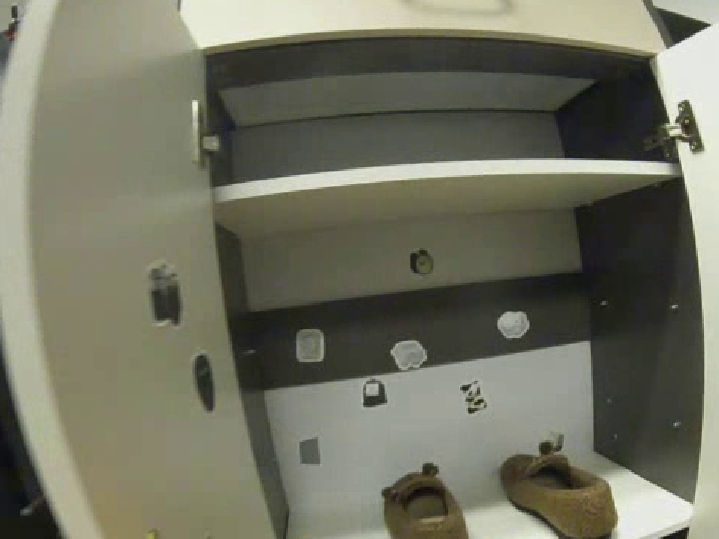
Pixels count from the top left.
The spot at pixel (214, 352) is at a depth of 0.333 m.
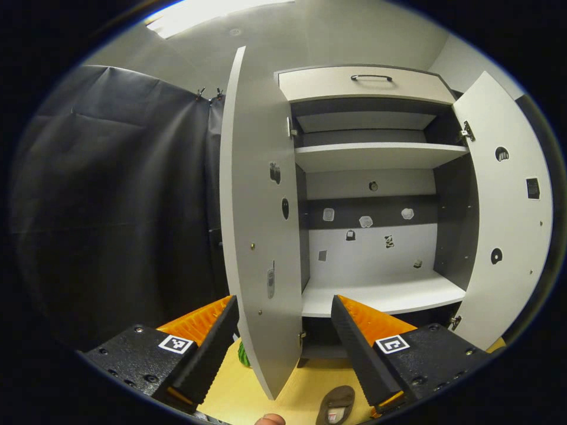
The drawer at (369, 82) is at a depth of 0.333 m.
